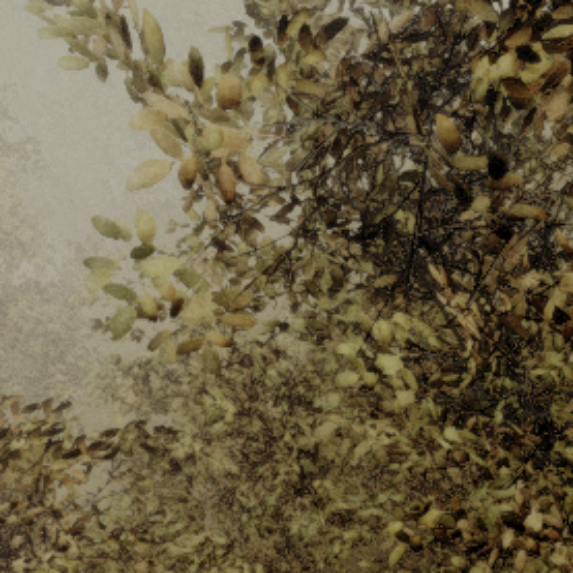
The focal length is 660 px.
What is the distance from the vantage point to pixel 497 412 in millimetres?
4222

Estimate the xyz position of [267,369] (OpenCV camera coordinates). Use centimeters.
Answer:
(-12, 74, 560)

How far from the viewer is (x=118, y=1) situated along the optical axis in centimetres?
344

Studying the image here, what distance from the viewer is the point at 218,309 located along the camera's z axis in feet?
12.4

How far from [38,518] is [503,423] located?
3233 millimetres

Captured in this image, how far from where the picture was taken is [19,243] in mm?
13183

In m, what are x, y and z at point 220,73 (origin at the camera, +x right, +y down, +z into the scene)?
(-0.31, -1.08, 3.83)

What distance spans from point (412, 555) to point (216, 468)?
3.59 m

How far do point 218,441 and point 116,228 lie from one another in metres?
4.35

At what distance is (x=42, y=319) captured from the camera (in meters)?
14.2

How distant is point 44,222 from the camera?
17.7 m

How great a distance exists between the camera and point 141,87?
281cm

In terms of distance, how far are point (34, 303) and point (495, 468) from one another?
39.6ft

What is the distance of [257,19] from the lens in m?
4.87

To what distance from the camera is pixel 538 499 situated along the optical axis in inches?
156

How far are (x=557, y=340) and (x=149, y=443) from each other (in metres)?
3.54

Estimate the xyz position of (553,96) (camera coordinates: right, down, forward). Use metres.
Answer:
(1.13, -0.77, 2.79)

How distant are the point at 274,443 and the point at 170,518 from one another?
109 cm
